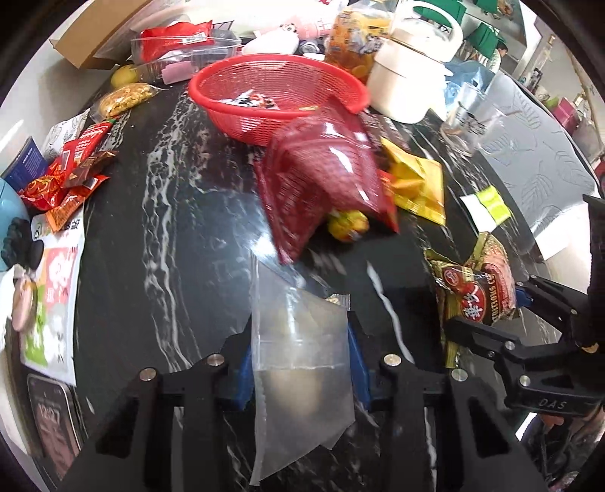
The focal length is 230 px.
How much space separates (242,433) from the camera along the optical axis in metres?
0.10

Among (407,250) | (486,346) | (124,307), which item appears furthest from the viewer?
(407,250)

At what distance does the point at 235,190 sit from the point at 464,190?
27.1 centimetres

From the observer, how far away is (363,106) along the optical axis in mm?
168

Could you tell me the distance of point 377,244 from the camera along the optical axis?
6.86 inches

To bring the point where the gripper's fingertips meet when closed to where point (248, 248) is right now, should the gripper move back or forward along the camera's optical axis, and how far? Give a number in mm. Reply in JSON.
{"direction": "forward", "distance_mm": 26}

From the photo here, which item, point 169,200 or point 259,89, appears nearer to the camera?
point 169,200

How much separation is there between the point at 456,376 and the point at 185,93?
40.0cm

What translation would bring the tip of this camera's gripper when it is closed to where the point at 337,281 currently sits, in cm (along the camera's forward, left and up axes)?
(2.5, -2.5, 1.8)

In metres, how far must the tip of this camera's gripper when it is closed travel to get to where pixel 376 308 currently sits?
0.06

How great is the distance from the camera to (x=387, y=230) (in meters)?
0.18

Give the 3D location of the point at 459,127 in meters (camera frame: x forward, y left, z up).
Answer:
(0.248, -0.238, 0.193)

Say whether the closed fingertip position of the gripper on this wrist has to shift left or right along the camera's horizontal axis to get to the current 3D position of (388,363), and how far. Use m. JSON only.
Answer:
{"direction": "right", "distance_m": 0.032}

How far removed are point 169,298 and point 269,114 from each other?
0.14 meters

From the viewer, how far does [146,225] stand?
150 millimetres

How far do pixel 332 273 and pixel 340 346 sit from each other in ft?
0.23

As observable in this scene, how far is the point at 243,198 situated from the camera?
173mm

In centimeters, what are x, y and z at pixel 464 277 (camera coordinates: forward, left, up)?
(11.9, -10.2, -1.3)

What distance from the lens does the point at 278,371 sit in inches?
2.86

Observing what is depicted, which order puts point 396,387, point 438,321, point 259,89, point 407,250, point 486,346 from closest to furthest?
point 396,387
point 486,346
point 438,321
point 407,250
point 259,89

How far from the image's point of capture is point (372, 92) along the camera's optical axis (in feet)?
0.83

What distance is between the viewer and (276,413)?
0.07 metres

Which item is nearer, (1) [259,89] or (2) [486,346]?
(2) [486,346]

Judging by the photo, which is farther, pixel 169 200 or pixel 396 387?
pixel 169 200

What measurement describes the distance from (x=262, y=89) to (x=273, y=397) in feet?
1.03

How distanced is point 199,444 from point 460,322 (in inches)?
5.77

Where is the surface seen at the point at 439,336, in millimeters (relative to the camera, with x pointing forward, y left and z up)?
(148, -107, -62)
